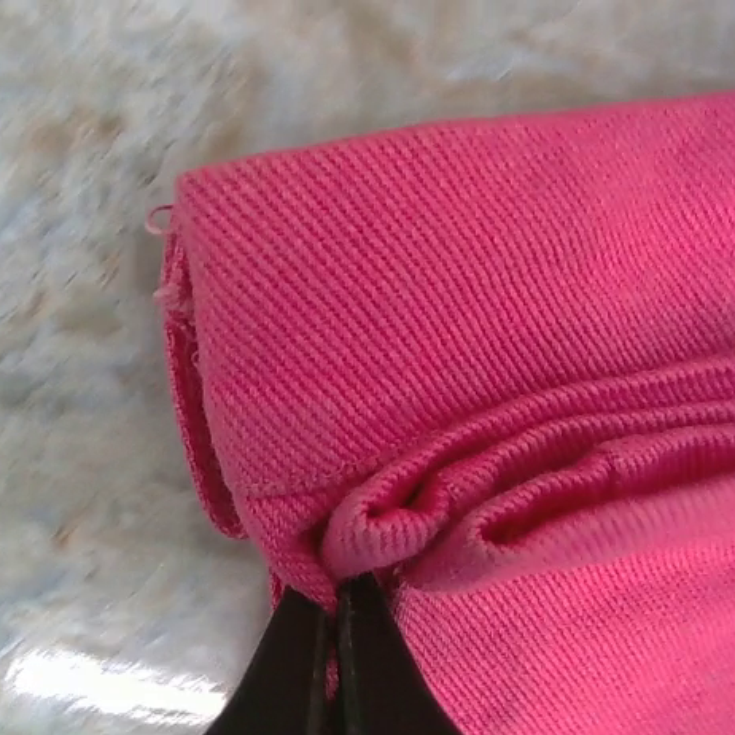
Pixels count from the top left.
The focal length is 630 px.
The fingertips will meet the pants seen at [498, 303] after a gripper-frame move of 2.6cm right, 4.1cm up and 2.2cm forward.
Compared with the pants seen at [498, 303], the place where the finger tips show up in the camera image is lower.
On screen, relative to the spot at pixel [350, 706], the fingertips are higher.
